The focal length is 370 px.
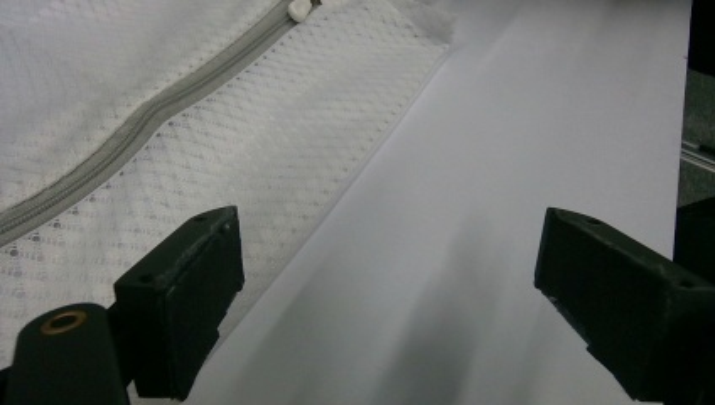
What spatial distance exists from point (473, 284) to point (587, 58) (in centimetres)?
17.4

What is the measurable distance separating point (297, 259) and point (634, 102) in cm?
20.2

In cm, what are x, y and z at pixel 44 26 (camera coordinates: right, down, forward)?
(-16.8, -9.5, 19.5)

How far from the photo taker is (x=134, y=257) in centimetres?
13.0

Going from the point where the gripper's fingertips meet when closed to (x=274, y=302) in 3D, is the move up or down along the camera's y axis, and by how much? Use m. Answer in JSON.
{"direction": "down", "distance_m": 0.027}

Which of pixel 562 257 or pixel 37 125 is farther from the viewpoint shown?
pixel 37 125

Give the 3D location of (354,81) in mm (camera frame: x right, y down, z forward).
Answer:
(-1, -62, 187)

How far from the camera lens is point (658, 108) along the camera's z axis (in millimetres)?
199

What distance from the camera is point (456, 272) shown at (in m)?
0.137

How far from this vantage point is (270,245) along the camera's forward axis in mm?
136

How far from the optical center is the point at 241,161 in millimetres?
152

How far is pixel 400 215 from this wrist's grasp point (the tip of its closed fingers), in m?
0.036

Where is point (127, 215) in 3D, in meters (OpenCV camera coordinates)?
(-0.088, 0.005, 0.139)

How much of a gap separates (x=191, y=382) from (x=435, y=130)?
0.474 ft

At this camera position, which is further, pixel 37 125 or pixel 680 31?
pixel 680 31

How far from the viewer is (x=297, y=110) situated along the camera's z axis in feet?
0.555

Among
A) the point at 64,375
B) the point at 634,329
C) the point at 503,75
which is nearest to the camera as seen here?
the point at 64,375

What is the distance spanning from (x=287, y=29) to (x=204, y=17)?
0.044 meters

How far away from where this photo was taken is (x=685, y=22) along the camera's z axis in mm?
250

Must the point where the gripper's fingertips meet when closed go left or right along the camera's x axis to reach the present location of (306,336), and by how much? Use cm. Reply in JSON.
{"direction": "left", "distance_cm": 2.6}

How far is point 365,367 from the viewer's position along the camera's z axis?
11.6 centimetres

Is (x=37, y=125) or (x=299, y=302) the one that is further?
(x=37, y=125)

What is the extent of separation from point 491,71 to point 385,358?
0.165 metres

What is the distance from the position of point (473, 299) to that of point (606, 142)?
116mm

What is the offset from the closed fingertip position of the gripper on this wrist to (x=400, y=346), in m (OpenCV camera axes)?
(0.005, 0.040, 0.007)

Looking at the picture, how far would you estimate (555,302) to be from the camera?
89 millimetres

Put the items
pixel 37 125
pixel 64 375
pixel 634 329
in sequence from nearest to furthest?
pixel 64 375, pixel 634 329, pixel 37 125
